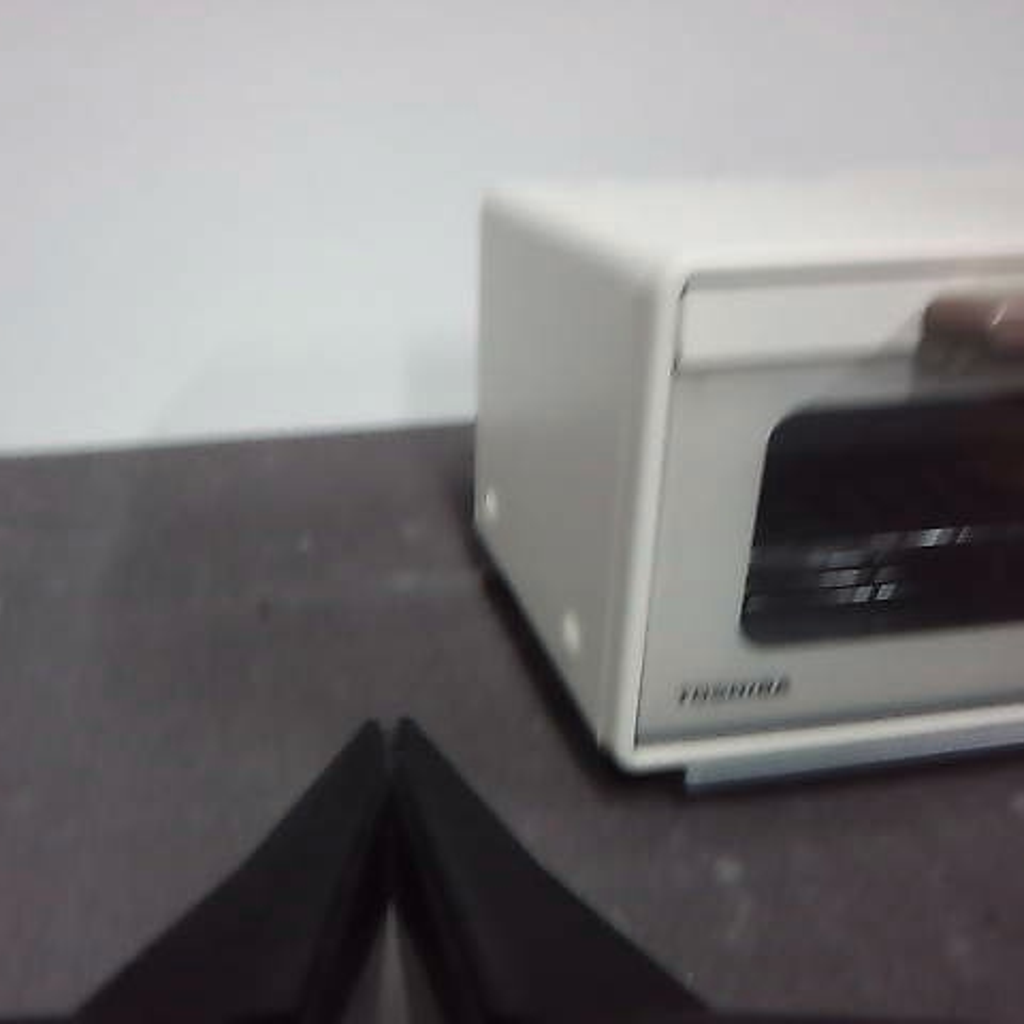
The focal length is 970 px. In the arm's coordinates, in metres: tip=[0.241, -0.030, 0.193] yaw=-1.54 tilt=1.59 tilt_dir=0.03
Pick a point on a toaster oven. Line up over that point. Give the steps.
Toaster oven: at (766, 427)
Going straight down, the gripper lands: below the picture
Gap right in the picture ≈ 0.111 m
Gap up in the picture ≈ 0.180 m
Picture right, in the arm's axes = (cos(yaw), sin(yaw)) = (cos(-1.54), sin(-1.54)) = (0.031, -1.000)
Picture up, in the arm's axes = (-sin(yaw), cos(yaw)) = (1.000, 0.031)
Move = gap right * picture right + gap up * picture up = 0.111 * (0.031, -1.000) + 0.180 * (1.000, 0.031) = (0.183, -0.105) m
Goal = tip + move = (0.241, -0.030) + (0.183, -0.105) = (0.424, -0.135) m
Distance to move = sqrt(0.183^2 + (-0.105)^2) = 0.211 m
Lined up before moving (within 0.02 m)? 0.211 >= 0.02, so no
